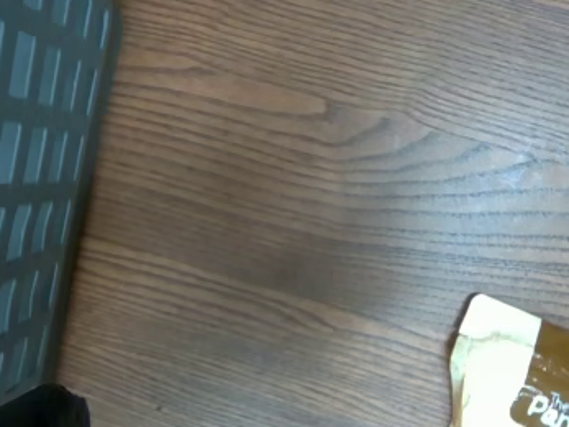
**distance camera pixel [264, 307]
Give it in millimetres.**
338 millimeters or so.

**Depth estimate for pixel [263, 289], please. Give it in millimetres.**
It's roughly 337 millimeters from the lens.

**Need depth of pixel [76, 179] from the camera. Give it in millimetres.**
Depth: 323 millimeters.

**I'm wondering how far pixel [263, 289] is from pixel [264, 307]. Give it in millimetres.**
Close to 12 millimeters.

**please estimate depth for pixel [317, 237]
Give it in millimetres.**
Roughly 331 millimeters.

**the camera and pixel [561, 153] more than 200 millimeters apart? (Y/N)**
Y

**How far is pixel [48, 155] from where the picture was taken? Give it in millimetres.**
The camera is 278 millimeters from pixel [48, 155].

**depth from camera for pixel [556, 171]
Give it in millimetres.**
Its depth is about 309 millimeters.

